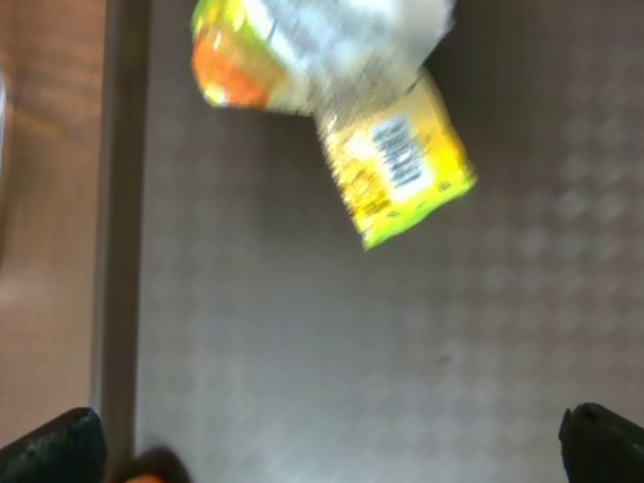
estimated depth of point (x=497, y=419)	0.236 meters.
line length point (x=458, y=324) to point (x=202, y=284)	0.119 meters.
measured depth of point (x=393, y=136)	0.212 meters.
